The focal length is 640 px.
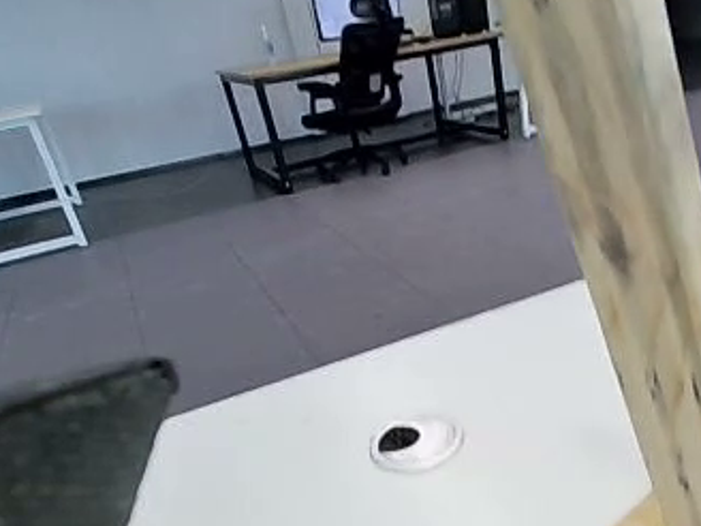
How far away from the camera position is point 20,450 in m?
0.067

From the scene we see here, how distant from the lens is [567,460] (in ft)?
1.141

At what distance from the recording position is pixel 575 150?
17.7 centimetres

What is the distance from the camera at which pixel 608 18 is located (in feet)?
0.508

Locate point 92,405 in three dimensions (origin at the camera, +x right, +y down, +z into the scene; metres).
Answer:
(-0.030, 0.017, 0.079)

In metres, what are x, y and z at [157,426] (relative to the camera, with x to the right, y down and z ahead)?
(-0.027, 0.023, 0.094)

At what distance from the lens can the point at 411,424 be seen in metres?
0.403

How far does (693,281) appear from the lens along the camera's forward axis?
0.166 metres

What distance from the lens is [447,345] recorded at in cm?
48.9

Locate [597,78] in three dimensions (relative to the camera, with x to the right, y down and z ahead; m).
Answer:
(0.062, -0.046, 0.163)

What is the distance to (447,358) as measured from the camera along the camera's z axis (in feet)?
1.550

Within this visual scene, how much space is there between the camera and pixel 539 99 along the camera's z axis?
0.594 feet
